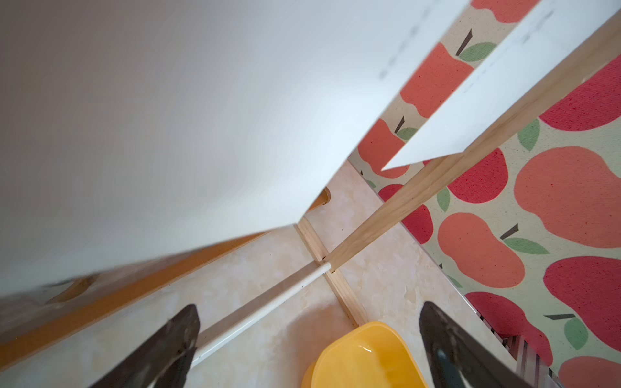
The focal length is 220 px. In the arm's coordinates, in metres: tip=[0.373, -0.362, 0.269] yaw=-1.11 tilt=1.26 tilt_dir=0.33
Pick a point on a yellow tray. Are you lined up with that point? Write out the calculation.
Yellow tray: pixel (367, 359)
Spot straight below the gripper: (225, 376)
Error right in the picture ≈ 0.207 m
Error up in the picture ≈ 0.027 m
Picture right, in the arm's axes = (cos(yaw), sin(yaw)) = (cos(-1.11), sin(-1.11)) = (0.445, -0.896)
Picture up, in the arm's axes = (-sin(yaw), cos(yaw)) = (0.896, 0.445)
Move = error right * picture right + error up * picture up = 0.207 * (0.445, -0.896) + 0.027 * (0.896, 0.445) = (0.116, -0.173) m
Goal = tip + move = (0.373, -0.362) + (0.116, -0.173) = (0.489, -0.535) m
Length of the move = sqrt(0.116^2 + (-0.173)^2) = 0.208 m
Lined up (within 0.02 m)? 0.208 >= 0.02, so no
